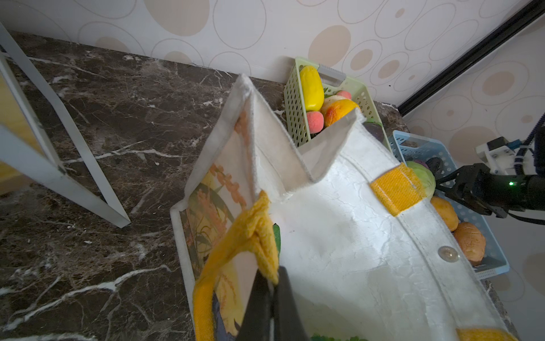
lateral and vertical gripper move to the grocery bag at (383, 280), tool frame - Right: 13.5 cm, then down: 11.9 cm.
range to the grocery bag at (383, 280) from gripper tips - 19.8 cm.
